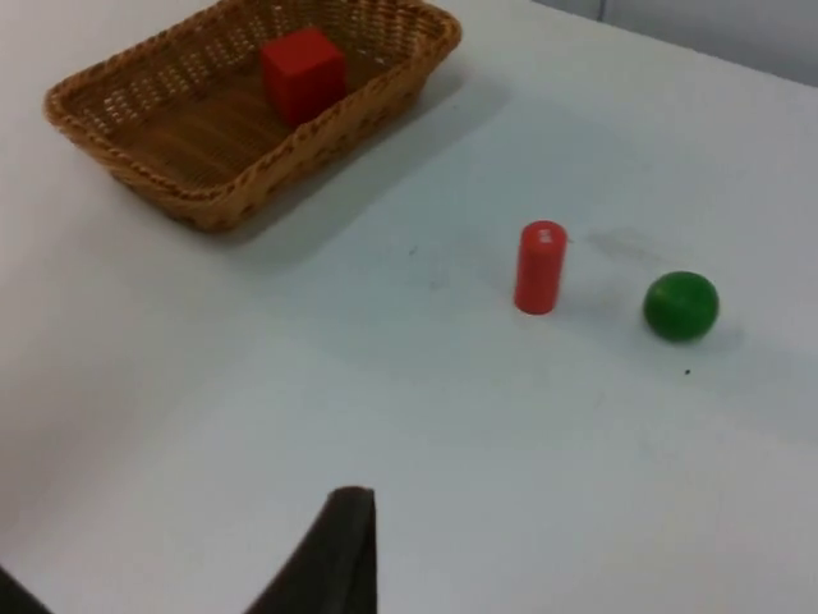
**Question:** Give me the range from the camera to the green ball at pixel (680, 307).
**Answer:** 47.4 centimetres

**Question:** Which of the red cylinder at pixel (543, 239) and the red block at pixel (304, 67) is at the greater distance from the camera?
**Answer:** the red block

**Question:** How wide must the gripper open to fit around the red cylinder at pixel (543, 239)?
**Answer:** 2.6 centimetres

